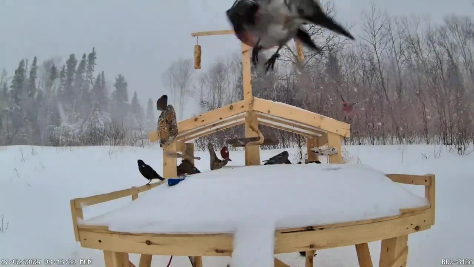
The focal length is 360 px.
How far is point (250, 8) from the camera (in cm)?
122.2
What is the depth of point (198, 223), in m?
1.328
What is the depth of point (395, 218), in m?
1.457
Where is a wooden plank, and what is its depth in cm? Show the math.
Position in the image: (226, 239)
Edge pixels: (84, 246), (430, 224)
Size in pixels = sqrt((430 - 84)^2 + (246 - 224)^2) = 347 px
True size: about 131.5 cm
Depth = focal length * true size / size in pixels = 360 * 131.5 / 347 = 136.4 cm
